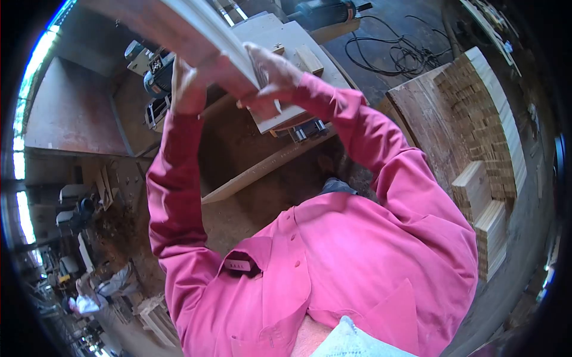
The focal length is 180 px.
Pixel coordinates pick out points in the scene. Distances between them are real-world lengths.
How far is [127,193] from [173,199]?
239.2cm

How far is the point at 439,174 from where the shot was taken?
0.695 metres

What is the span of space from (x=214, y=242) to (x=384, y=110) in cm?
180.3

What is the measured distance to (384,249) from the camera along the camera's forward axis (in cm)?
20.7

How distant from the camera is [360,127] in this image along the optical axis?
312 millimetres

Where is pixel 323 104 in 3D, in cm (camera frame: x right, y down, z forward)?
(6.8, -13.9, 31.5)

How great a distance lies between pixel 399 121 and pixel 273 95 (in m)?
0.798

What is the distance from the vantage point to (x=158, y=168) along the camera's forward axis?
0.828 ft

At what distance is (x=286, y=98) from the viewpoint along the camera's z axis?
31.8 cm

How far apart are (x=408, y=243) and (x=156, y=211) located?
39.5 centimetres

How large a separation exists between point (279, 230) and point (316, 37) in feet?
4.127

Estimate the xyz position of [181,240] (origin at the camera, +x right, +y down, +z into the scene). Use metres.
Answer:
(-0.195, 0.112, 0.285)

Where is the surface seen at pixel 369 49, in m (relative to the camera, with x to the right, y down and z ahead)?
(0.850, -1.355, 1.406)

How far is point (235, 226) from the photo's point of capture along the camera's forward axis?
162.5 cm

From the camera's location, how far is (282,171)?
4.930 ft

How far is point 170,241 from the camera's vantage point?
0.266m

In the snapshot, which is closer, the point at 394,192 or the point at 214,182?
the point at 394,192

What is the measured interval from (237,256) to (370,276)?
228 mm

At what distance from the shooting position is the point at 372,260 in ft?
0.664
